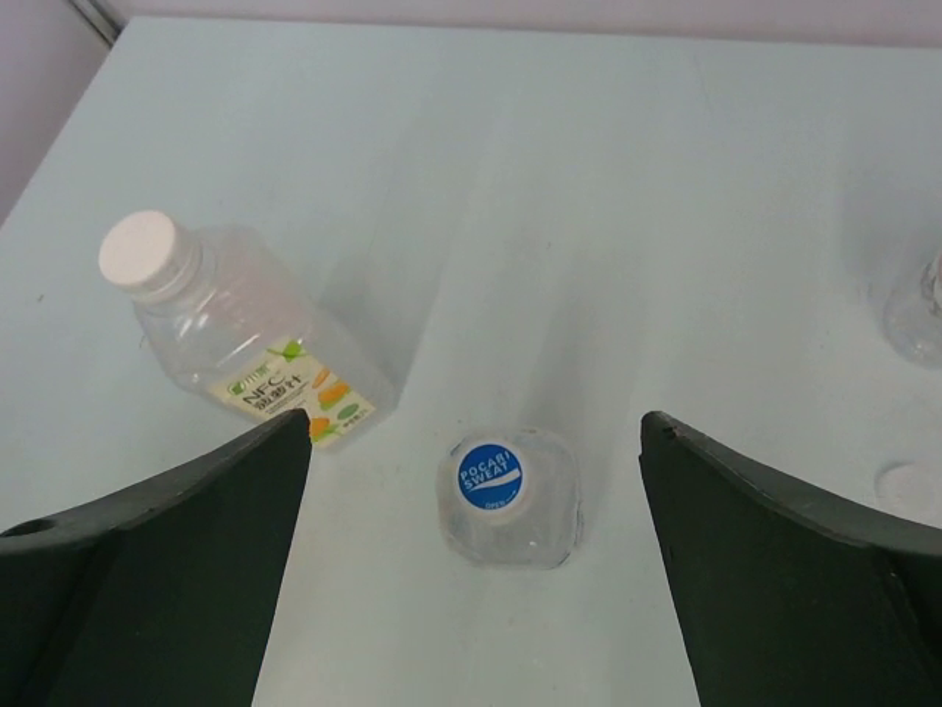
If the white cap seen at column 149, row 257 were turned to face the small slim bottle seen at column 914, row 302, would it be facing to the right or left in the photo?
right
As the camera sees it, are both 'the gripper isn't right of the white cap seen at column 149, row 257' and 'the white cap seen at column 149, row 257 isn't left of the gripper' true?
no
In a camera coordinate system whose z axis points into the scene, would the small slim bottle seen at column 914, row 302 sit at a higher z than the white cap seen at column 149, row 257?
yes
